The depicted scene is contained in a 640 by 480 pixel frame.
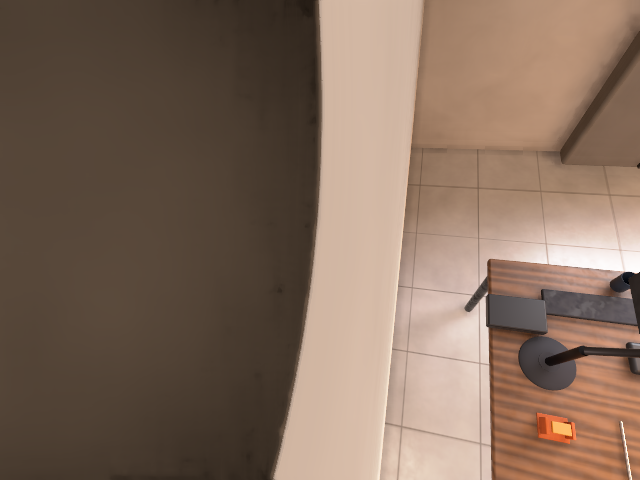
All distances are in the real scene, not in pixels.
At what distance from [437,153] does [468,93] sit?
1.958ft

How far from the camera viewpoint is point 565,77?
7.199 feet

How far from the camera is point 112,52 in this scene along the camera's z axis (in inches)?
3.82

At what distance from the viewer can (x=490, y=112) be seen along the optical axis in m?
2.539

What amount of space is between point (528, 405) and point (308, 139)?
1.612 m

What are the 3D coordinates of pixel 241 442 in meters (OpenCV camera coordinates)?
(-0.048, 0.125, 0.210)

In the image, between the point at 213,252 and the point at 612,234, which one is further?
the point at 612,234

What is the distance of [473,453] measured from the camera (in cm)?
196.4

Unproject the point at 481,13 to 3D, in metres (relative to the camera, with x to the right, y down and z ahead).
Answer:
(0.926, -1.299, 1.951)

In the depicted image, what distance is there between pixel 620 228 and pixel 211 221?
311.2 cm

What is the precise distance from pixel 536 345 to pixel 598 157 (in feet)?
5.992

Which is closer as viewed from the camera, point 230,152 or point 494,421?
point 230,152

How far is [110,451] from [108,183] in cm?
8.5

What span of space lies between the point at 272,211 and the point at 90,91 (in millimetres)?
138

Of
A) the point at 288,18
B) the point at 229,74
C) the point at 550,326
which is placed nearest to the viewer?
the point at 229,74

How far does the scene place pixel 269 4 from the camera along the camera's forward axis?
192 millimetres

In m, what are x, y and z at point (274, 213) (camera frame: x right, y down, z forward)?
(-0.031, -0.018, 0.228)

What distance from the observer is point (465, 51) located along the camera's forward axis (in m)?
2.164

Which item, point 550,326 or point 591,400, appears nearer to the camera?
point 591,400

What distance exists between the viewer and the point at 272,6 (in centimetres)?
19.6

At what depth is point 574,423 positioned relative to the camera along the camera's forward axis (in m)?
1.294

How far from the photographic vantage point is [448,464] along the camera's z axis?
1.961 meters

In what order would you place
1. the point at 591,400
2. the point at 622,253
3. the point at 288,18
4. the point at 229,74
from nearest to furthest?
1. the point at 229,74
2. the point at 288,18
3. the point at 591,400
4. the point at 622,253
